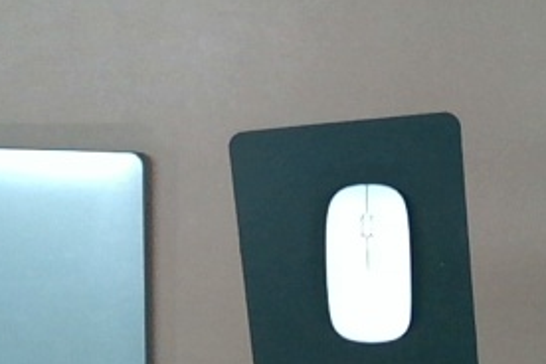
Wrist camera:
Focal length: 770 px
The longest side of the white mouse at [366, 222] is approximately 11.0cm.
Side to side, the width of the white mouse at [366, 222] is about 5.7cm.
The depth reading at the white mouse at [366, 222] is 52.8cm.
